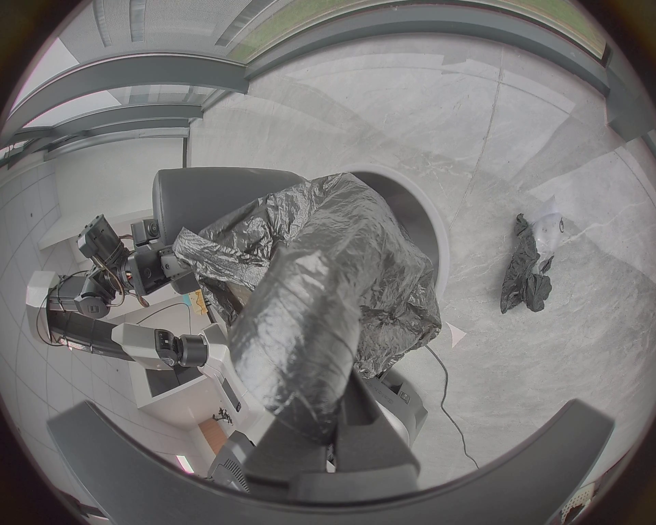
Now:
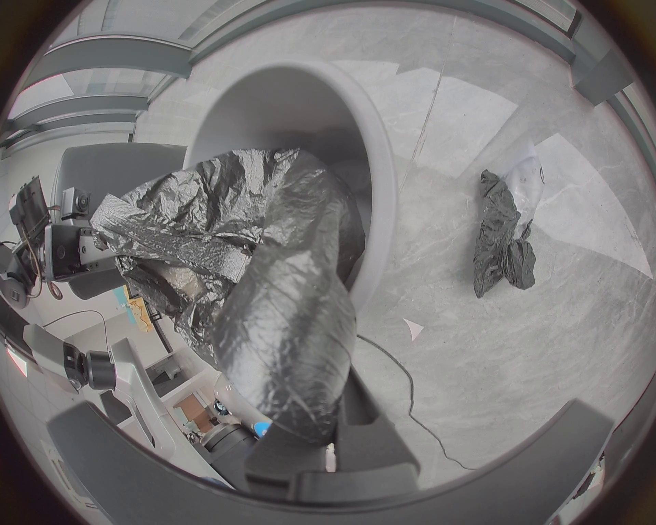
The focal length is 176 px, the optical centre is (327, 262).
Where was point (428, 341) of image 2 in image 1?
[464, 343]
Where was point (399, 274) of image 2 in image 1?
[446, 288]
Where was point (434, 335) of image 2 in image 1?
[469, 339]
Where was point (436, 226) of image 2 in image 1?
[478, 254]
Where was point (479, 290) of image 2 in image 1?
[504, 308]
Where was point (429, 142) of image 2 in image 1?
[478, 185]
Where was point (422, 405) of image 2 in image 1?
[453, 398]
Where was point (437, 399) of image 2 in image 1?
[466, 394]
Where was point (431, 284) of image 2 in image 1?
[470, 298]
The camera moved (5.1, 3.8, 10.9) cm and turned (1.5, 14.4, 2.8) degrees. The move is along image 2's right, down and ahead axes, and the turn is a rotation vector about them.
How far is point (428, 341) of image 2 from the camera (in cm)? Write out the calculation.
Same point in image 1: (464, 343)
Lens distortion: too large to triangulate
Depth by eye ≈ 30.4 cm
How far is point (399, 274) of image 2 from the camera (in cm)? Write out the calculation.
Same point in image 1: (446, 288)
Lens distortion: too large to triangulate
Depth by eye ≈ 30.7 cm
